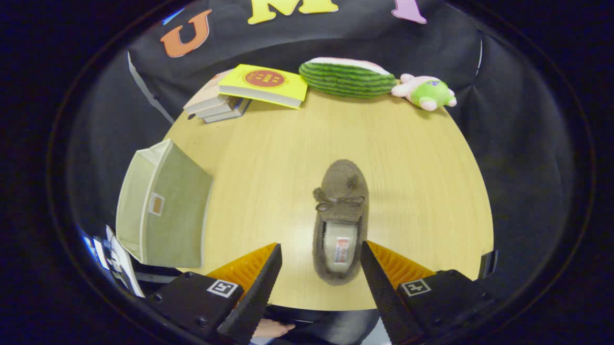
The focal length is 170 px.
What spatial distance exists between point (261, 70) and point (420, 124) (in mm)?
554

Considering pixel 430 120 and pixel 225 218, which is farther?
pixel 430 120

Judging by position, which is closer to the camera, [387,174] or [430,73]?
[387,174]

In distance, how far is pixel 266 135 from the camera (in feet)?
1.459

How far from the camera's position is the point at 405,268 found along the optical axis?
84 millimetres

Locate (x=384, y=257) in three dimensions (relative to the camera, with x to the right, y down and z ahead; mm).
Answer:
(59, 76, 106)

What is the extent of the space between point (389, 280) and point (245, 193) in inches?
13.19

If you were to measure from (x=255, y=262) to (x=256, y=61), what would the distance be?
2.690 feet

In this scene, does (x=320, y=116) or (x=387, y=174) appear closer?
(x=387, y=174)

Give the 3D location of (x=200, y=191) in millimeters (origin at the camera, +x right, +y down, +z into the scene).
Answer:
(-254, 50, 341)

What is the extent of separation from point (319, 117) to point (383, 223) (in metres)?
0.350

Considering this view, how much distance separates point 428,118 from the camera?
40.0 cm

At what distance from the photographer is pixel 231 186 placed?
37.1cm

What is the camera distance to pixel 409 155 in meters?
0.340

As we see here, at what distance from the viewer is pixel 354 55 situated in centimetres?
53.0

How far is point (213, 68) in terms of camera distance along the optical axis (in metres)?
0.562

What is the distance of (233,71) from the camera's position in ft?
1.415

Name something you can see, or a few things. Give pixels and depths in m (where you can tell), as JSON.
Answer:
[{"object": "pale green fabric storage box", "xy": [160, 206]}, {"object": "watermelon-slice plush", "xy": [346, 77], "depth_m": 0.386}, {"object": "brown fuzzy slipper", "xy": [341, 217]}, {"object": "round wooden table", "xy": [425, 196], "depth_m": 0.277}]
